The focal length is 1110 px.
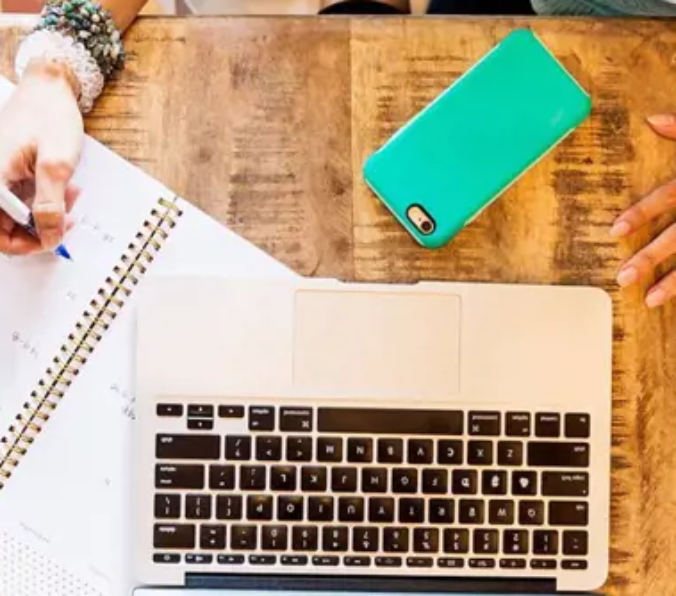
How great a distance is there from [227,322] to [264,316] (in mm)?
27

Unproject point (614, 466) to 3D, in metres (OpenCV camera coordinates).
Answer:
(0.20, 0.12, 0.82)

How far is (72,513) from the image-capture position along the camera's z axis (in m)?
0.78

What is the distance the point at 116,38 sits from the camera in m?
0.78

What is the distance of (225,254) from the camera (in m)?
0.79

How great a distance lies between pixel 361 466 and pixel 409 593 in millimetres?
93

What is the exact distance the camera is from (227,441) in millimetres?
766

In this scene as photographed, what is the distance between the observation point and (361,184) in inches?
31.9

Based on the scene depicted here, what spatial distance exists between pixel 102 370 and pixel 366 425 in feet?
0.63

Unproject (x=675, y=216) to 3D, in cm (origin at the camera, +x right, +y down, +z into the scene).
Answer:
(25, -6, 83)

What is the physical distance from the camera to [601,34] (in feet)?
2.69

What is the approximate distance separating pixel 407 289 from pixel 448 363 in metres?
0.06

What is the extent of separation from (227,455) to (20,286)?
193 mm

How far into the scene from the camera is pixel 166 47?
0.80 meters

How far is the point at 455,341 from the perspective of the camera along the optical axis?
31.1 inches

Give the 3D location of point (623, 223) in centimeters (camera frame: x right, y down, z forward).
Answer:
(21, -5, 81)

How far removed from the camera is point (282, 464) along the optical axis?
0.77 m

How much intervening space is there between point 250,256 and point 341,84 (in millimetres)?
142
